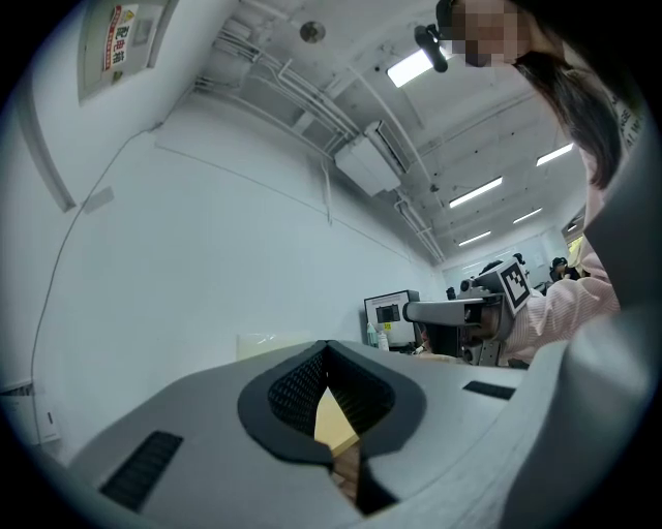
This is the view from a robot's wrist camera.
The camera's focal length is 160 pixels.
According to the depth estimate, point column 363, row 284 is 1.6 metres from the camera.
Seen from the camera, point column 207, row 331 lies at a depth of 0.6 metres.
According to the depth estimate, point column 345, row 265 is 1.5 metres from the camera.
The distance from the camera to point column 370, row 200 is 2.7 metres.
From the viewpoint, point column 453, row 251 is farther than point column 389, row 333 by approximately 4.3 metres.
